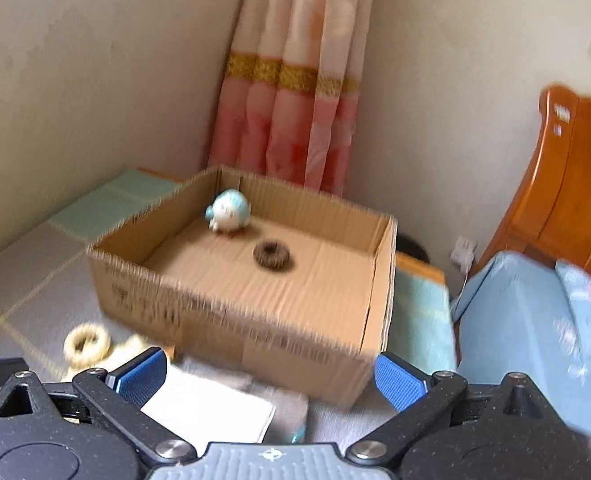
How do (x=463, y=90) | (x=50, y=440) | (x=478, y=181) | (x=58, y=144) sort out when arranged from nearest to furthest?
(x=50, y=440)
(x=58, y=144)
(x=463, y=90)
(x=478, y=181)

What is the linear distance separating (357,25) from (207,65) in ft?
1.28

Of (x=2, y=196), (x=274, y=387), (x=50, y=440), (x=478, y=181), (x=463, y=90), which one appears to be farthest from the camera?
(x=478, y=181)

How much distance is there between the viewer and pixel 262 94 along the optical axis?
2.423ft

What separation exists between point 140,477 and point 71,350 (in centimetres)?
25.3

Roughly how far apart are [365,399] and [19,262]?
0.42 metres

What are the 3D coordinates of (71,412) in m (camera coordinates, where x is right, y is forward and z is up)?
(-0.062, 0.068, -0.047)

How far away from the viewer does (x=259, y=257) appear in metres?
0.37

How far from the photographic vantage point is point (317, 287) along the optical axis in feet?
1.20

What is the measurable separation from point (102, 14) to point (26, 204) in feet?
0.97

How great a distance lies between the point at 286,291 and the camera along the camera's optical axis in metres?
0.34

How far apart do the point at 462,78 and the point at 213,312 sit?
1.10 metres

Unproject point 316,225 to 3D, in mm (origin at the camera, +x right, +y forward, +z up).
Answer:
(29, 449, 20)

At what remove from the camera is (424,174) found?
1.11 m

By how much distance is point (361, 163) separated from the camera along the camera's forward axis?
1.15m

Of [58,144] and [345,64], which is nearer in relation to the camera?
[58,144]

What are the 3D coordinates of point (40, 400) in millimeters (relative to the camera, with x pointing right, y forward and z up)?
(-63, 56, -38)

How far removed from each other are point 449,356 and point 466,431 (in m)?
0.33

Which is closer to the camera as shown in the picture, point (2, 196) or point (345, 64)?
point (2, 196)

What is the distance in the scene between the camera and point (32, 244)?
329 millimetres

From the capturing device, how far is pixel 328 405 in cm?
24.6

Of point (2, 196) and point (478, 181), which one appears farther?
point (478, 181)

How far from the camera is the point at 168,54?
1.733 feet
